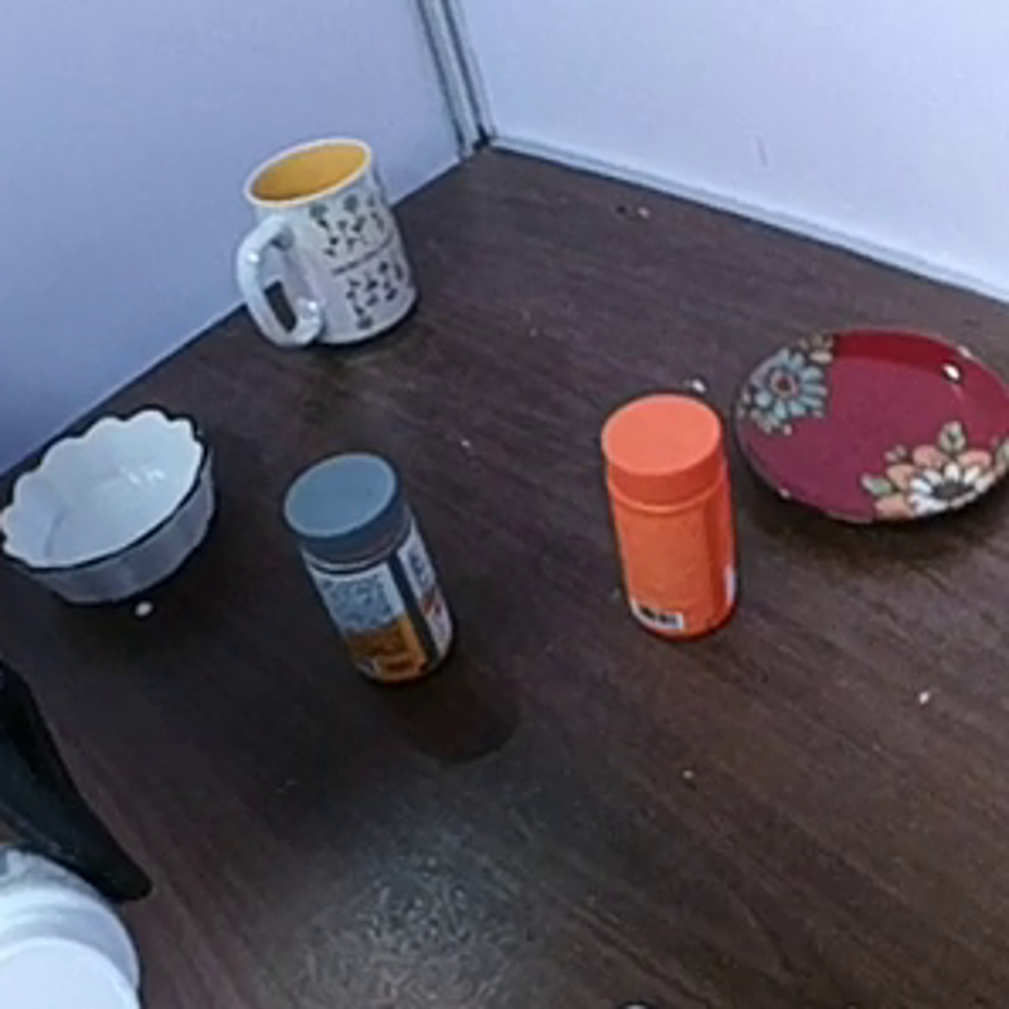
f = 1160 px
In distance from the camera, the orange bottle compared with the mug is closer.
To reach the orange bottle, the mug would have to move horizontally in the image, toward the right.
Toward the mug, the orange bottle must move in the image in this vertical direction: up.
